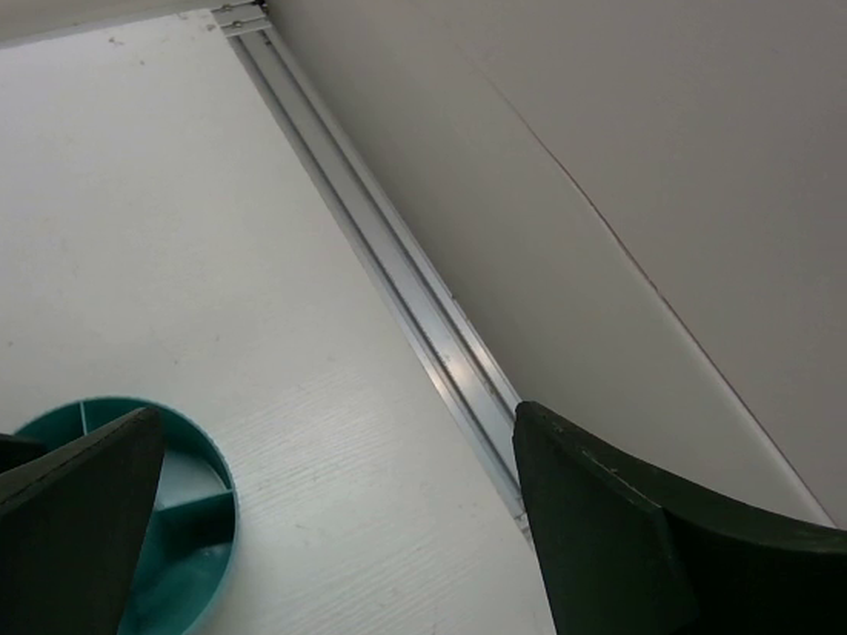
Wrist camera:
[INFO] the teal bowl near [189, 543] left-right offset relative to the gripper: left 100 mm
[INFO] the teal bowl near [189, 543] offset from the fingertips along pointing direction: 65 mm
